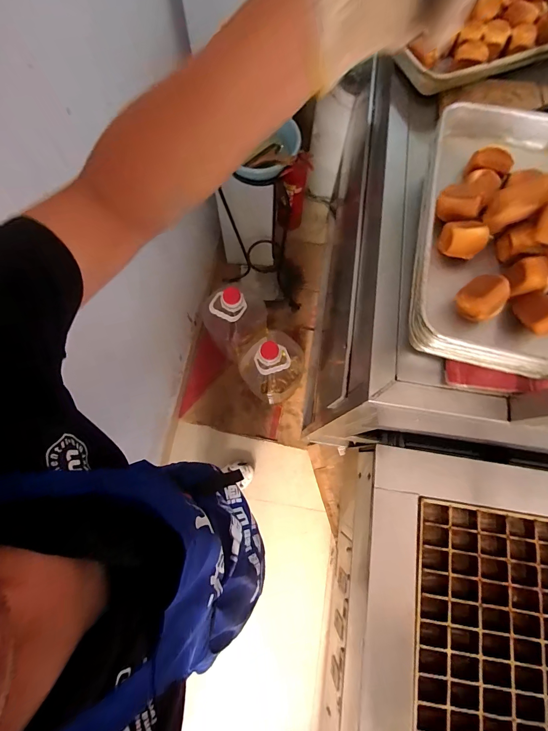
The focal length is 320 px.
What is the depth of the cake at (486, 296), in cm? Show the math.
Endpoints: (454, 298), (509, 298)
Physical size: about 7.3 cm
Apparent size = 509 - 454 = 55 px
Depth = focal length * physical size / apparent size = 320 * 7.3 / 55 = 42.5 cm
